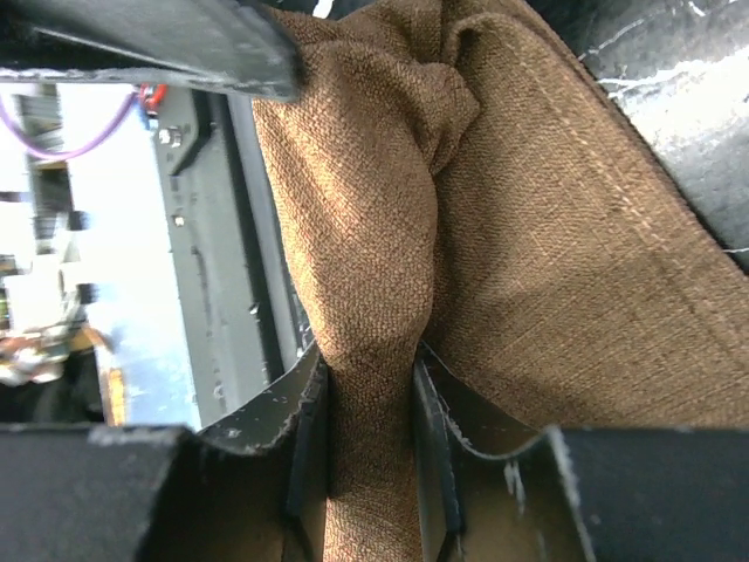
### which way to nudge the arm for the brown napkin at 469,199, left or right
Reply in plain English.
My answer: right.

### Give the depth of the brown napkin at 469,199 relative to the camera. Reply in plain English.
I'd estimate 12.9 centimetres.

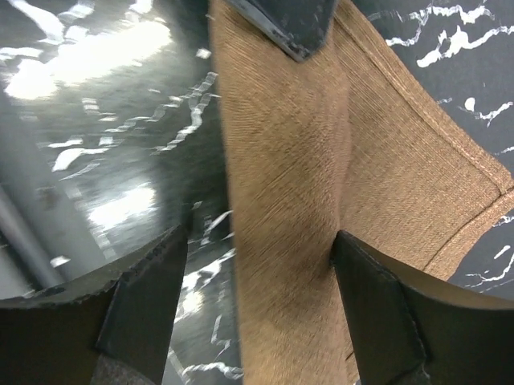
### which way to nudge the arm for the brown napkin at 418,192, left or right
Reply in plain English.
My answer: right.

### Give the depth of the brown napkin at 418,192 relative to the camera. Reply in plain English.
I'd estimate 16.5 centimetres.

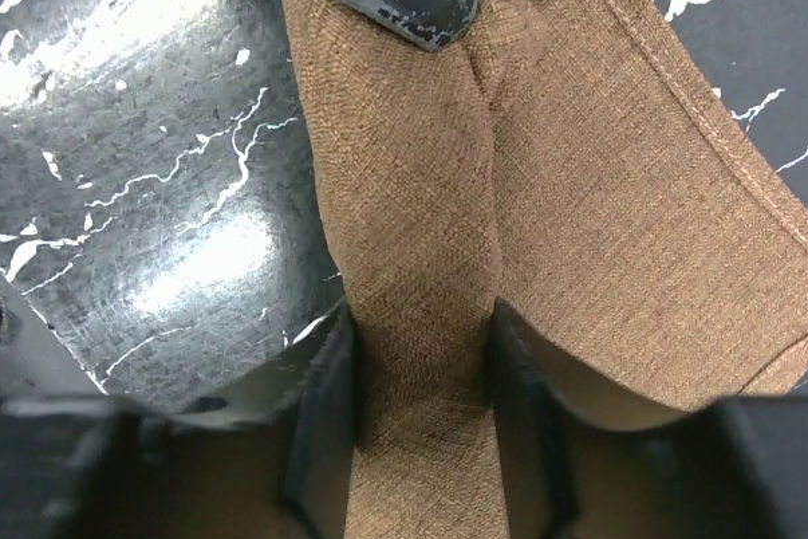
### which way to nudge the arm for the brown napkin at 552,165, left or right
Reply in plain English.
My answer: right.

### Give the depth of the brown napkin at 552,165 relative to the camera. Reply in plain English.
I'd estimate 15.0 centimetres.

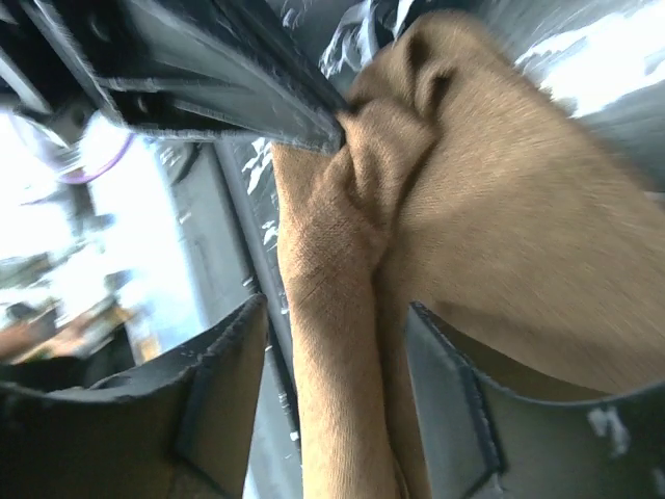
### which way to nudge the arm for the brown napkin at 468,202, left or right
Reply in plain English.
My answer: right.

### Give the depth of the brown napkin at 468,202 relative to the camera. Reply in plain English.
I'd estimate 13.5 centimetres.

